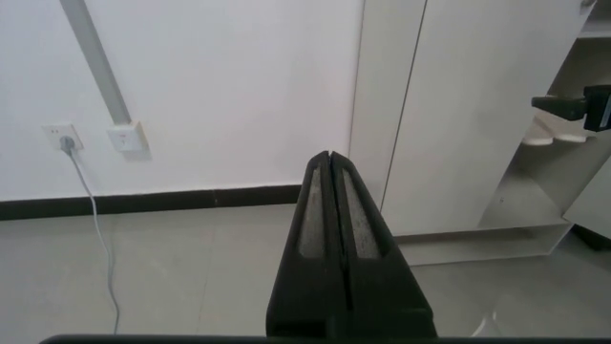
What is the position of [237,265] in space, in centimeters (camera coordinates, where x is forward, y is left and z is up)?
(70.0, 14.7, -20.0)

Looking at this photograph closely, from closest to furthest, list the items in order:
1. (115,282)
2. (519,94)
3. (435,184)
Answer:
(519,94) < (435,184) < (115,282)

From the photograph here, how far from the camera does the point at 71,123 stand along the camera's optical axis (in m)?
0.638

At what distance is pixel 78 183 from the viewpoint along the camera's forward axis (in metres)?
0.723

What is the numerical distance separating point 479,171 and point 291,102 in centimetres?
38.5

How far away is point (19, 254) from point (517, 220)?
1.111 metres

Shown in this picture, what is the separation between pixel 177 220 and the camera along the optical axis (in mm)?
776

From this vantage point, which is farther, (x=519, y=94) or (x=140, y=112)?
(x=140, y=112)

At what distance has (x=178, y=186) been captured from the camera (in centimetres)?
75.7

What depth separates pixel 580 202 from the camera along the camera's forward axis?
0.614 metres

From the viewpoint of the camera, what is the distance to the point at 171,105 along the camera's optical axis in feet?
2.093

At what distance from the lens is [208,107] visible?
64.9 centimetres

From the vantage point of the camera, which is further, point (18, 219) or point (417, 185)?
point (18, 219)

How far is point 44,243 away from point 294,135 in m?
0.633

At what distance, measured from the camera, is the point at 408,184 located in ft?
1.760

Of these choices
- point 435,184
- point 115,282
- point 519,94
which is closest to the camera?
point 519,94

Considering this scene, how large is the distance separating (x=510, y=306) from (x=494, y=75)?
0.503m

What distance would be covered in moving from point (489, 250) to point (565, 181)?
222 mm

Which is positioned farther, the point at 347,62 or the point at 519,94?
the point at 347,62

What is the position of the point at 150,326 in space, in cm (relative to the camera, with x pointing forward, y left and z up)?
(60.2, 29.6, -29.2)

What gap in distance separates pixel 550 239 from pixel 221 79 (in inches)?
32.50

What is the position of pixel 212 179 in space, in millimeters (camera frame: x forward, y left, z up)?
(755, 219, -7)

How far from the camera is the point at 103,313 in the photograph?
0.618 meters
